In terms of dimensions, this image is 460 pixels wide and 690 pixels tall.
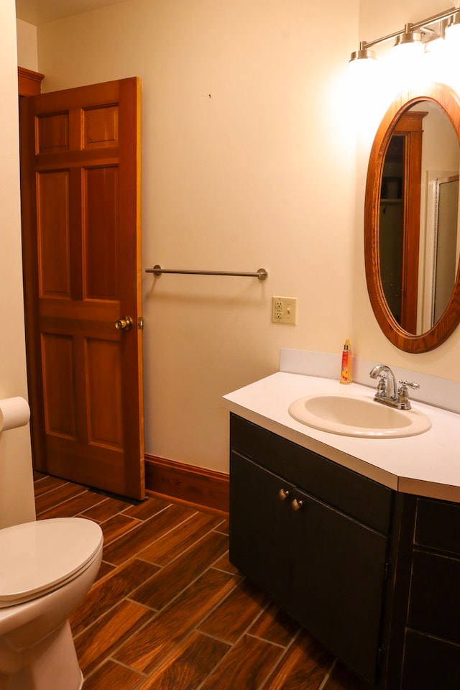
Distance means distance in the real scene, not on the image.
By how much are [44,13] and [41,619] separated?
283 cm

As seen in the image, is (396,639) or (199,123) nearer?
(396,639)

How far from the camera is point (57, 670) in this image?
162 cm

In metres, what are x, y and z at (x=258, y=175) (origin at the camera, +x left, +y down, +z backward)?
(-0.13, -0.75, -2.44)

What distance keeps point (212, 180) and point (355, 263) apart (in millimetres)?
797

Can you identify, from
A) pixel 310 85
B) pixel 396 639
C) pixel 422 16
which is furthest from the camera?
pixel 310 85

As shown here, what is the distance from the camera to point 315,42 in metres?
2.22

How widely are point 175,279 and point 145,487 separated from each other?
1146mm

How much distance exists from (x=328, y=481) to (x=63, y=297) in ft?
6.22

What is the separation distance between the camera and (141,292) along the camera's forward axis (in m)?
2.76

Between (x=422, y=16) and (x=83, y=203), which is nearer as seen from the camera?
(x=422, y=16)

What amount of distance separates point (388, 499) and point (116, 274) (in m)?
1.82

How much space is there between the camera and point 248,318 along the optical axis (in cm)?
256

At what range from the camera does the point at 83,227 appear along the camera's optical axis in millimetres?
2834

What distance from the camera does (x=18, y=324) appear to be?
6.03 feet

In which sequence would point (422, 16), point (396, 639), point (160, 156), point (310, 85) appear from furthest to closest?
1. point (160, 156)
2. point (310, 85)
3. point (422, 16)
4. point (396, 639)

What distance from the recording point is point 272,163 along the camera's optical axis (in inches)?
94.3

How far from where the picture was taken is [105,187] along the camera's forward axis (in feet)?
9.00

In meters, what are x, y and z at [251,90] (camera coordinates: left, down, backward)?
(-0.09, -1.11, -2.41)

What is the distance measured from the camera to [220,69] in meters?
2.47

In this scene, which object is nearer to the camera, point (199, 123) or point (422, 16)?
point (422, 16)

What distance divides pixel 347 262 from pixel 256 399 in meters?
0.70

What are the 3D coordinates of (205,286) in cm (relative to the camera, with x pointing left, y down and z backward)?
(12, -28, -266)
